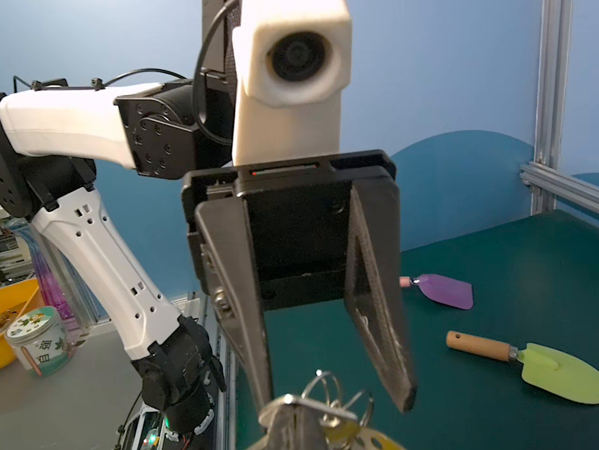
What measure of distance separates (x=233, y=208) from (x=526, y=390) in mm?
487

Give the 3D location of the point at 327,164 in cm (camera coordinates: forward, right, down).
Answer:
(17.3, 1.3, -2.7)

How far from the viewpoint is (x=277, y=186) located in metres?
0.16

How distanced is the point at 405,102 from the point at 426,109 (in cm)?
4.8

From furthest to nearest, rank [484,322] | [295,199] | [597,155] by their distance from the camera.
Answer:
[597,155] > [484,322] > [295,199]

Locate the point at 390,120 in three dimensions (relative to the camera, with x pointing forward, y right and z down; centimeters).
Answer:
(74.1, 18.0, -19.6)

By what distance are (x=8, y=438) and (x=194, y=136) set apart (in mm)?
616

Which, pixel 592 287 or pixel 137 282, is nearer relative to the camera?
pixel 137 282

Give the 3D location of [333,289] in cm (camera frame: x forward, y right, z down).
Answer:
(19.0, 1.7, 3.0)

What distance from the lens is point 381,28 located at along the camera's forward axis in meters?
0.67

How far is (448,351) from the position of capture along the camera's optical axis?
21.73 inches

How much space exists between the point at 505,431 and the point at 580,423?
8.1 centimetres

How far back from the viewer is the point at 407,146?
2.516 ft

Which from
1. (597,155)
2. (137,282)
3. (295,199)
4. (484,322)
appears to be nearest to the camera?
(295,199)

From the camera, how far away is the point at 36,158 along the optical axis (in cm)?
36.6

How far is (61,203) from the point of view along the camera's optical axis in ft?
1.26

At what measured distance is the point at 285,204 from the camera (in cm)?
16.6

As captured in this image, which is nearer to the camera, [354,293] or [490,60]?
[354,293]

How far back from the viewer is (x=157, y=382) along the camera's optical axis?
1.474ft

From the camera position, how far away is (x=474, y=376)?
508 millimetres

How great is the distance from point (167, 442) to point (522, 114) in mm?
850

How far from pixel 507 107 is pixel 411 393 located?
790mm
